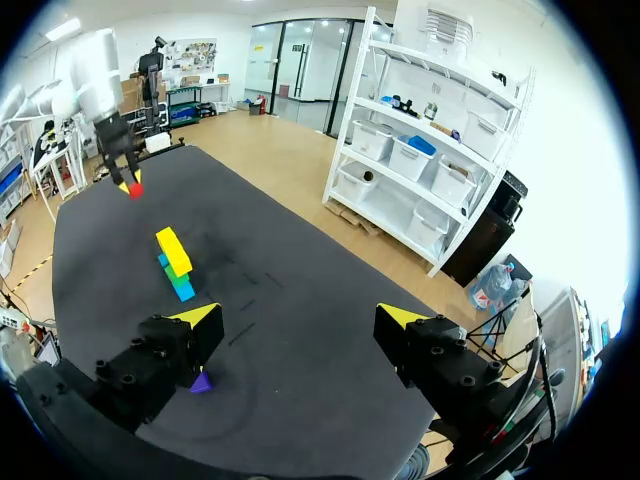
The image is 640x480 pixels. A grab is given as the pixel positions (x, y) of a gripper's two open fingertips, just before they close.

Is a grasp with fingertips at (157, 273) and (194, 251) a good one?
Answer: Yes

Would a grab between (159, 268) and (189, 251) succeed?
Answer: Yes

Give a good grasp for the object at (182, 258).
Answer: [[160, 267], [189, 252]]

